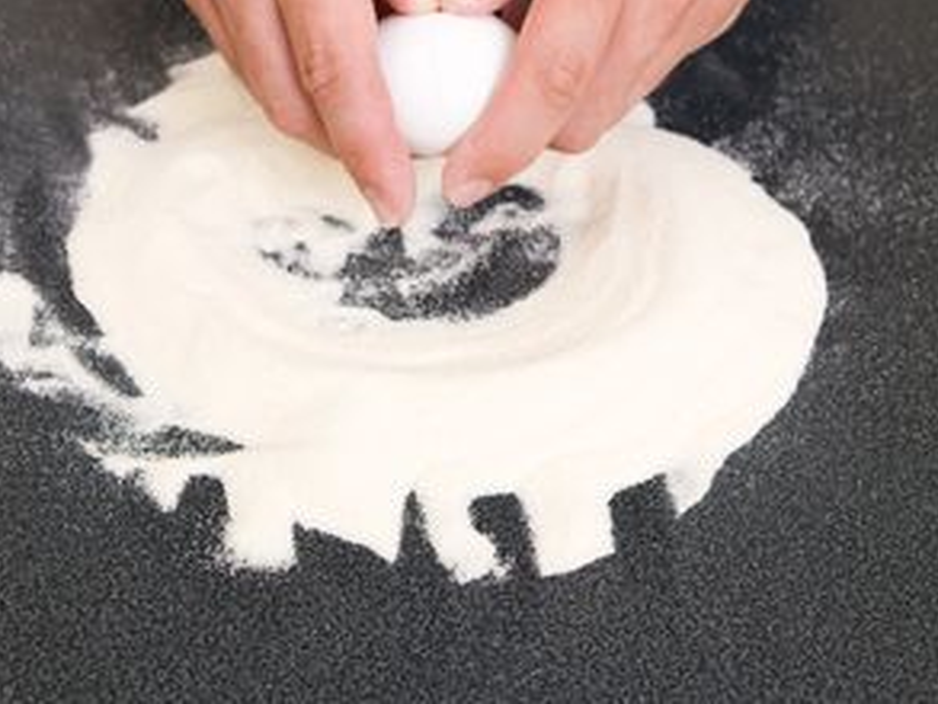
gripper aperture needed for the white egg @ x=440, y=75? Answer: about 2 inches
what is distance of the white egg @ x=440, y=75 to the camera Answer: about 33 inches
